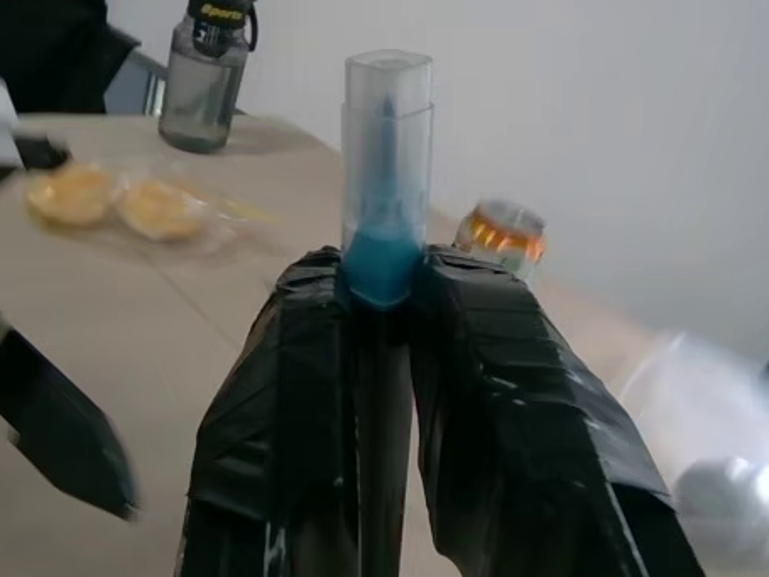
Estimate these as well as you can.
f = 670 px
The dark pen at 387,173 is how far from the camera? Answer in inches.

3.3 inches

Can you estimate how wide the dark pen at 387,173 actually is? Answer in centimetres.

1.1 centimetres

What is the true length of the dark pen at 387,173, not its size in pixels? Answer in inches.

1.3 inches

